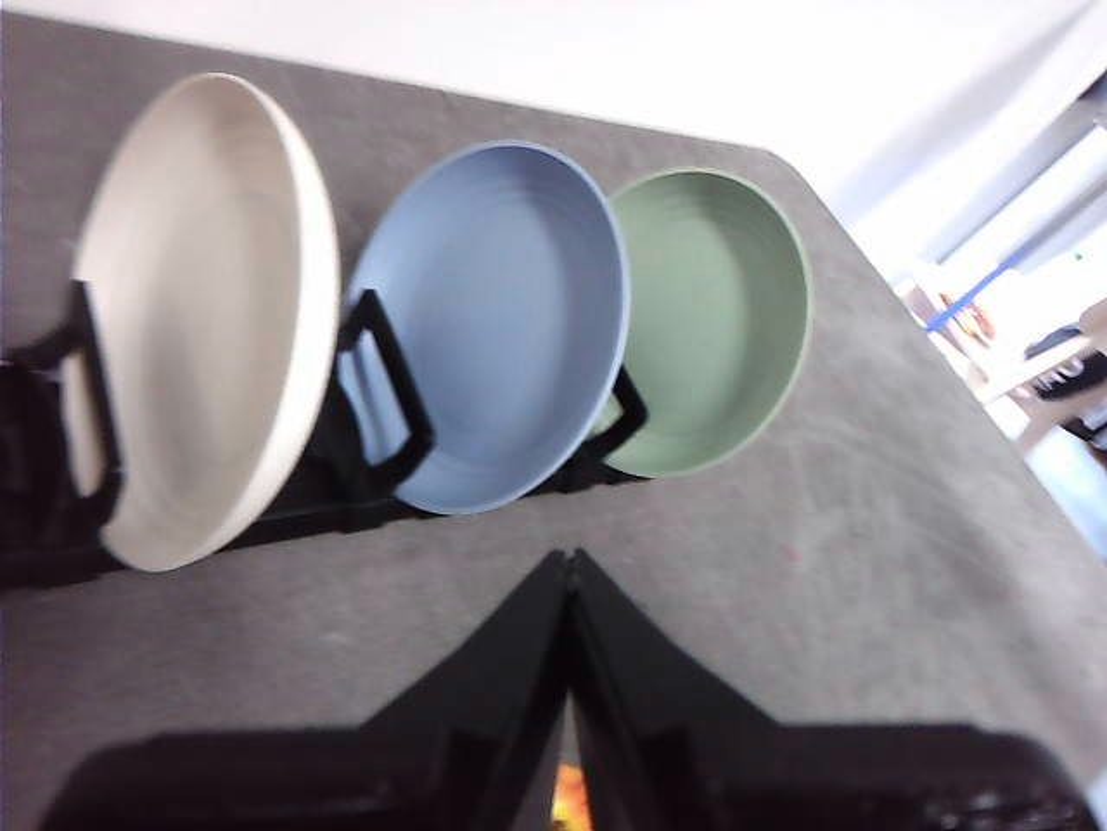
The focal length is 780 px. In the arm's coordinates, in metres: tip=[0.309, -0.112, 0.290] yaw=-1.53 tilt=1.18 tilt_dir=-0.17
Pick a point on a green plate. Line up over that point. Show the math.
Green plate: at (720, 303)
Where the gripper would land: below the image
Gap right in the image ≈ 0.181 m
Gap up in the image ≈ 0.342 m
Image right, in the arm's axes = (cos(yaw), sin(yaw)) = (cos(-1.53), sin(-1.53)) = (0.041, -0.999)
Image up, in the arm's axes = (-sin(yaw), cos(yaw)) = (0.999, 0.041)
Move = gap right · image right + gap up · image up = 0.181 · (0.041, -0.999) + 0.342 · (0.999, 0.041) = (0.349, -0.167) m
Target = tip + move = (0.309, -0.112) + (0.349, -0.167) = (0.658, -0.279) m
Length of the move = √(0.349² + (-0.167)²) = 0.387 m
Lined up to begin with (within 0.02 m)? 0.387 ≥ 0.02, so no
